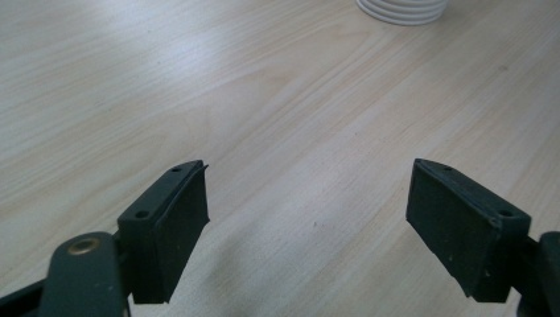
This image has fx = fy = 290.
Question: What depth does the camera see the surface at x=489, y=149 at?
1) 336 mm
2) 157 mm
Answer: 2

Question: Say which is nearer to the lens: the surface at x=90, y=69 or the surface at x=70, y=193.
1) the surface at x=70, y=193
2) the surface at x=90, y=69
Answer: 1

Question: distance camera the surface at x=75, y=218
1) 134 mm
2) 283 mm
3) 600 mm
4) 1272 mm
Answer: 1

Question: Depth of the surface at x=180, y=28 from the viewer?
1) 130 mm
2) 217 mm
Answer: 2

Question: Along the viewing direction, how far away is the surface at x=320, y=131?
1) 80 mm
2) 672 mm
3) 163 mm
4) 331 mm
Answer: 3

Question: From this vantage point, how far off is the surface at x=211, y=192?
1) 69 mm
2) 142 mm
Answer: 2

